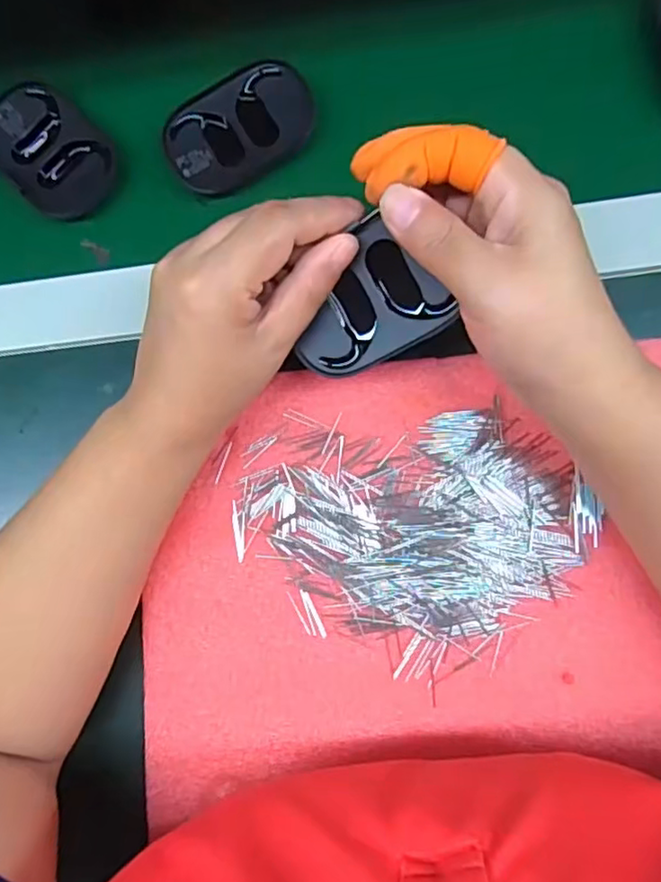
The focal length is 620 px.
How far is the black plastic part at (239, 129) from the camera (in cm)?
35.8
